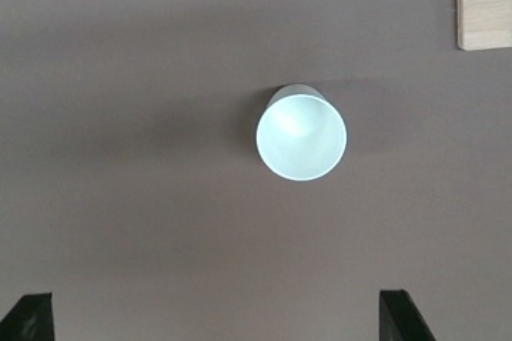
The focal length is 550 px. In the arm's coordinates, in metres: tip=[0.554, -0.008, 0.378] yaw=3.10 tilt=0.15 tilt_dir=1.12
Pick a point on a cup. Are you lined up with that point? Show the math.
Cup: at (301, 136)
Where the gripper would land: (261, 60)
Error right in the picture: about 0.039 m
Error up in the picture: about -0.065 m
Picture right, in the arm's axes = (cos(yaw), sin(yaw)) = (cos(3.10), sin(3.10)) = (-0.999, 0.042)
Picture up, in the arm's axes = (-sin(yaw), cos(yaw)) = (-0.042, -0.999)
Move = error right * picture right + error up * picture up = 0.039 * (-0.999, 0.042) + (-0.065) * (-0.042, -0.999) = (-0.036, 0.067) m
New position = tip + move = (0.554, -0.008) + (-0.036, 0.067) = (0.518, 0.059) m
Distance to move = sqrt((-0.036)^2 + 0.067^2) = 0.076 m
Lined up (within 0.02 m)? 0.076 >= 0.02, so no
